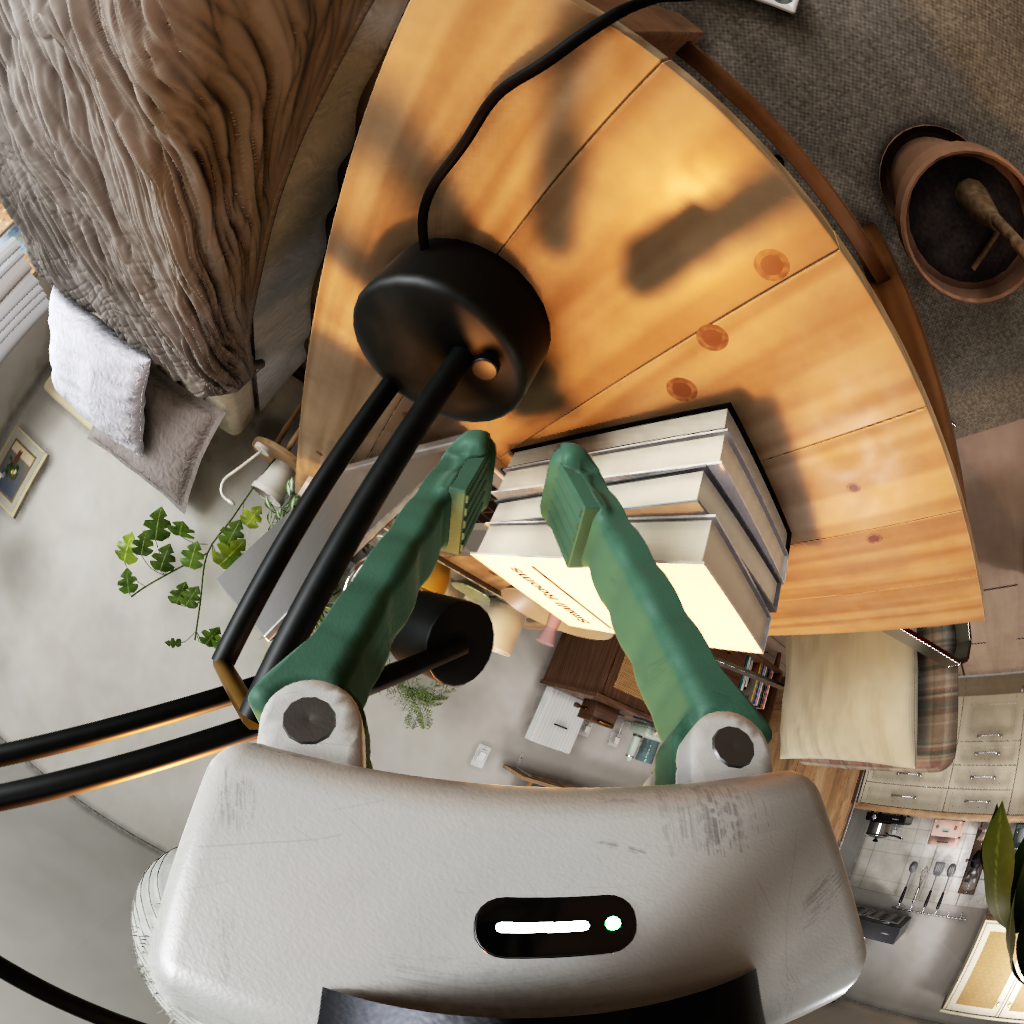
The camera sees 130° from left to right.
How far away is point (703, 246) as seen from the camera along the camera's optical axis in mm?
157

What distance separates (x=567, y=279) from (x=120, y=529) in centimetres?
208.8

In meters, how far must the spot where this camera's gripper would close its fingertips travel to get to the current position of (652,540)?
0.093

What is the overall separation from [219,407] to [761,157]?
1.712 meters

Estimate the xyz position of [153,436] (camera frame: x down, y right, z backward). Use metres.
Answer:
(-0.282, -1.337, -1.298)

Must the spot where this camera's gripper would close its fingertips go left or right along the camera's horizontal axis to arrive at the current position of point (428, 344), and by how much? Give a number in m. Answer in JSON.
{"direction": "left", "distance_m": 0.044}

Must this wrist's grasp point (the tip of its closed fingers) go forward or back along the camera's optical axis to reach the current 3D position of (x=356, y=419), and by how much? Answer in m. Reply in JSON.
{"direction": "forward", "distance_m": 0.066}

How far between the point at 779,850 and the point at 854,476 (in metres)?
0.257

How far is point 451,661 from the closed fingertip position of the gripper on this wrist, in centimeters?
11.3

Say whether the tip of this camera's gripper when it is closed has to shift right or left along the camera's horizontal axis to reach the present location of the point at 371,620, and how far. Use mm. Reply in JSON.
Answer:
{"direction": "left", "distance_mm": 32}

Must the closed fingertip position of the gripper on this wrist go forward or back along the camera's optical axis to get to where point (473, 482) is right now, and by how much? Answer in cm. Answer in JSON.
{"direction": "back", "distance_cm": 3.3}

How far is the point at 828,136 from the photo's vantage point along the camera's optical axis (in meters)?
0.442

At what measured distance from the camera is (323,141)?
711 mm

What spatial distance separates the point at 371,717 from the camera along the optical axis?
70.34 inches

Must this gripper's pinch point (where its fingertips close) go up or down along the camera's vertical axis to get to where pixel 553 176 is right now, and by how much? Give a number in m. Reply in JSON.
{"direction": "up", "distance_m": 0.129}

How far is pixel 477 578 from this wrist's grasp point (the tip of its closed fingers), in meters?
0.623

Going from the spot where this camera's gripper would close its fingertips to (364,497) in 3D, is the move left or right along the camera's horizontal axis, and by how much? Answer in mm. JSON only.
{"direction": "left", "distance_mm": 61}

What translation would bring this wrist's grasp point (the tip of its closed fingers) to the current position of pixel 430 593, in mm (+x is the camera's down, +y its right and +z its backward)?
(61, -50, -77)

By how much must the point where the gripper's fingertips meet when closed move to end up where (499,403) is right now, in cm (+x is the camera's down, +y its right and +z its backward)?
(-4.5, -1.0, -6.9)

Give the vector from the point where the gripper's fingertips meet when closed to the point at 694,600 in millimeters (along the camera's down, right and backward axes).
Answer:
(64, 99, -59)
